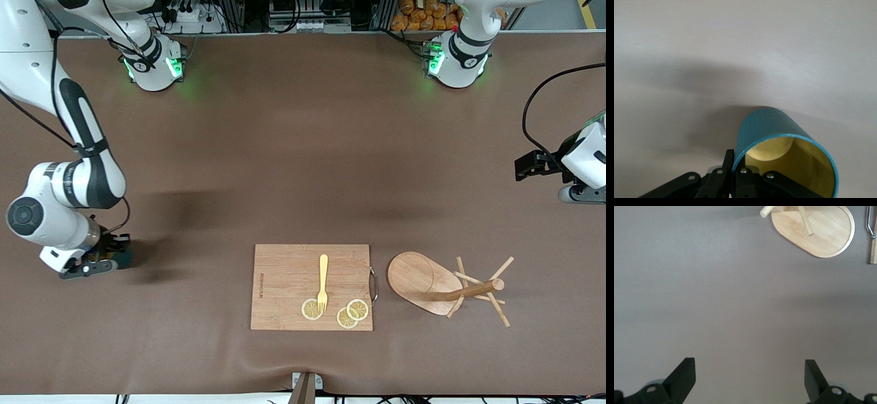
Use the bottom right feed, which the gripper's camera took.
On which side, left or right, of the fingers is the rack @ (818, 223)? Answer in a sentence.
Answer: Horizontally, the rack @ (818, 223) is offset from the gripper to the right.
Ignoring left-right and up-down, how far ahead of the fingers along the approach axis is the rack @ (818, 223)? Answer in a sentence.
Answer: The remaining forward travel before the fingers are even with the rack @ (818, 223) is 12.8 in.
